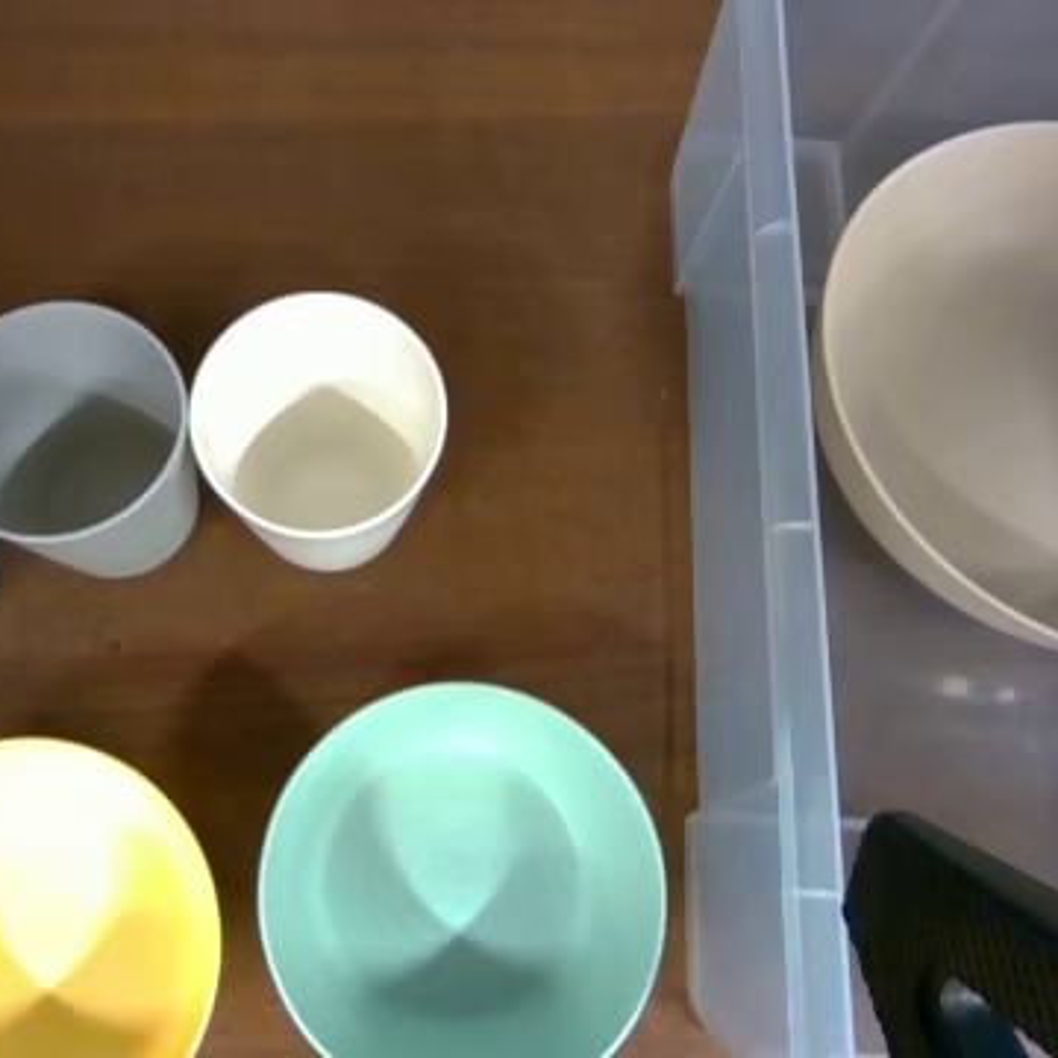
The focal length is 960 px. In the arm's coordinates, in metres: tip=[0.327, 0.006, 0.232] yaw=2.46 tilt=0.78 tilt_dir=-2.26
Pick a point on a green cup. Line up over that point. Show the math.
Green cup: pixel (465, 856)
Spot straight below the gripper: (392, 855)
Offset right in the image ≈ 0.025 m
Offset up in the image ≈ 0.001 m
Image right, in the arm's axes = (cos(yaw), sin(yaw)) = (cos(2.46), sin(2.46)) = (-0.777, 0.630)
Image up, in the arm's axes = (-sin(yaw), cos(yaw)) = (-0.630, -0.777)
Move = offset right × image right + offset up × image up = 0.025 × (-0.777, 0.630) + 0.001 × (-0.630, -0.777) = (-0.020, 0.015) m
Goal = tip + move = (0.327, 0.006) + (-0.020, 0.015) = (0.307, 0.021) m
Distance to move = √((-0.020)² + 0.015²) = 0.025 m
Lined up already (within 0.02 m)? 0.025 ≥ 0.02, so no
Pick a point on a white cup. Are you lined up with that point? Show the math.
White cup: pixel (321, 398)
Spot straight below the gripper: (392, 855)
Offset right in the image ≈ -0.028 m
Offset up in the image ≈ 0.157 m
Image right, in the arm's axes = (cos(yaw), sin(yaw)) = (cos(2.46), sin(2.46)) = (-0.777, 0.630)
Image up, in the arm's axes = (-sin(yaw), cos(yaw)) = (-0.630, -0.777)
Move = offset right × image right + offset up × image up = -0.028 × (-0.777, 0.630) + 0.157 × (-0.630, -0.777) = (-0.077, -0.140) m
Goal = tip + move = (0.327, 0.006) + (-0.077, -0.140) = (0.250, -0.134) m
Distance to move = √((-0.077)² + (-0.140)²) = 0.160 m
Lined up (within 0.02 m)? 0.160 ≥ 0.02, so no
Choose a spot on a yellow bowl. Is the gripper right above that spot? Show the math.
Yellow bowl: pixel (80, 980)
Spot straight below the gripper: (392, 855)
Offset right in the image ≈ -0.102 m
Offset up in the image ≈ -0.040 m
Image right, in the arm's axes = (cos(yaw), sin(yaw)) = (cos(2.46), sin(2.46)) = (-0.777, 0.630)
Image up, in the arm's axes = (-sin(yaw), cos(yaw)) = (-0.630, -0.777)
Move = offset right × image right + offset up × image up = -0.102 × (-0.777, 0.630) + (-0.040) × (-0.630, -0.777) = (0.104, -0.033) m
Goal = tip + move = (0.327, 0.006) + (0.104, -0.033) = (0.431, -0.027) m
Distance to move = √(0.104² + (-0.033)²) = 0.109 m
Lined up (within 0.02 m)? 0.109 ≥ 0.02, so no
